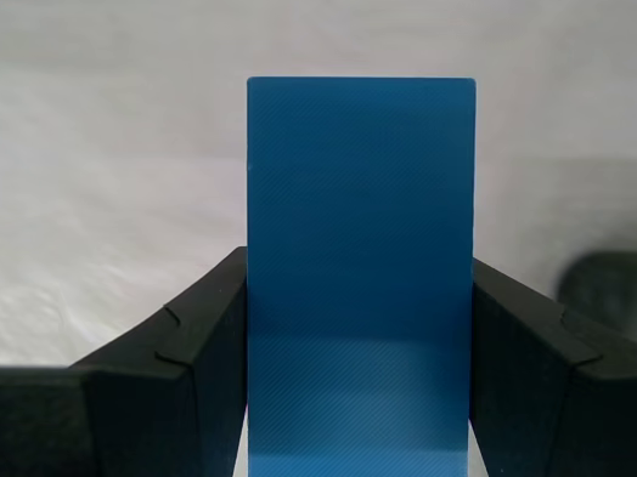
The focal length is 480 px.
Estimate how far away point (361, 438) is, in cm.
8.7
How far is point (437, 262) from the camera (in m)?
0.09
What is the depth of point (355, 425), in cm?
8.7
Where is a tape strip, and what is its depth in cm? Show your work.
Location: (360, 162)
Edge pixels: (248, 277), (471, 277)
Apparent size = 471 - 248 = 223 px
Real size ≈ 4.0 cm
Depth = focal length · real size / apparent size = 480 · 4.0 / 223 = 8.6 cm
